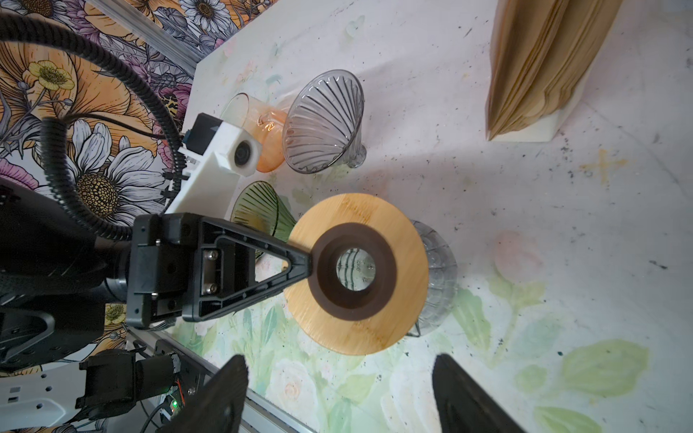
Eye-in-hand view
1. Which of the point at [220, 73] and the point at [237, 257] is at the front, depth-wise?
point at [237, 257]
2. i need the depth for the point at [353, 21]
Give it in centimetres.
38.3
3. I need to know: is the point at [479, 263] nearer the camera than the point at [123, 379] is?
Yes.
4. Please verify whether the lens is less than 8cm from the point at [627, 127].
No.
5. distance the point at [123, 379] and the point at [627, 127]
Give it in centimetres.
65.2
